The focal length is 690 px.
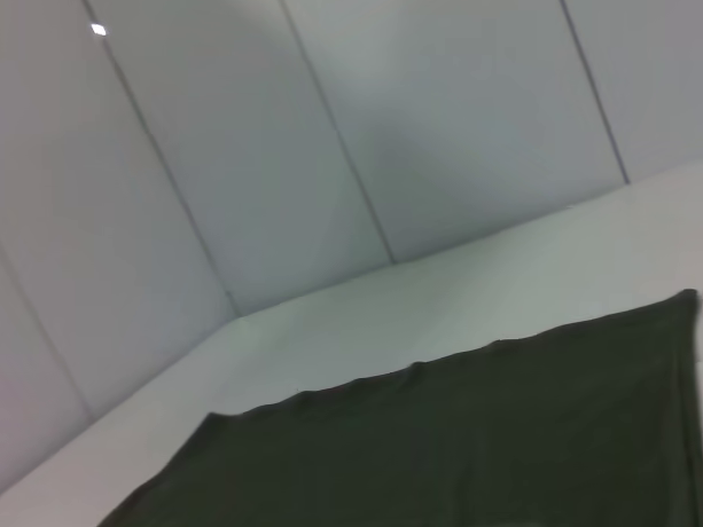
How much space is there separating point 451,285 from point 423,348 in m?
0.211

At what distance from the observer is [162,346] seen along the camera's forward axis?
4.162ft

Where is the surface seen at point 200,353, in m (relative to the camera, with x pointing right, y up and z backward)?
(-0.274, -0.163, -1.262)

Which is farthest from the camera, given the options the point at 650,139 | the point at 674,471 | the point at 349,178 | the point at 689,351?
the point at 349,178

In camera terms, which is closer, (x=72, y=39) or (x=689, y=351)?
(x=689, y=351)

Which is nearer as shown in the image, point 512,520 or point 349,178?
point 512,520

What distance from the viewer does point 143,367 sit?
4.019 ft

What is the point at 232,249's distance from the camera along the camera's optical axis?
1.378 m

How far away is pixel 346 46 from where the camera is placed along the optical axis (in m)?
1.116

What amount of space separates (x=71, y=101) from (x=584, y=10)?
87.5 centimetres

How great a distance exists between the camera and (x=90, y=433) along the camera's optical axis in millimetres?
1046

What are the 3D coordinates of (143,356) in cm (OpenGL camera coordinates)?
(-36.4, -16.4, -122.9)

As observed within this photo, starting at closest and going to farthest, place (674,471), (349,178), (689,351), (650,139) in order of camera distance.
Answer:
(674,471), (689,351), (650,139), (349,178)

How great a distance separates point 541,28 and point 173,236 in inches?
30.42

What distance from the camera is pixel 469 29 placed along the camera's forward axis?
101.9cm

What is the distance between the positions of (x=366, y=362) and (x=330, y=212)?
511 millimetres

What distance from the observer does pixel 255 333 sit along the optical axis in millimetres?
1194

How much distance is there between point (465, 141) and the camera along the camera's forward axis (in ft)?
3.539

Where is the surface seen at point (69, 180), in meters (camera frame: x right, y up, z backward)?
(-0.484, 0.143, -1.209)

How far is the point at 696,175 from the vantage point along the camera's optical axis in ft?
2.957

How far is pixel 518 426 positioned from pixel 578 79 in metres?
0.657

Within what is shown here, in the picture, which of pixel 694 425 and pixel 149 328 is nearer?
pixel 694 425

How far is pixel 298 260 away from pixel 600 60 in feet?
2.044
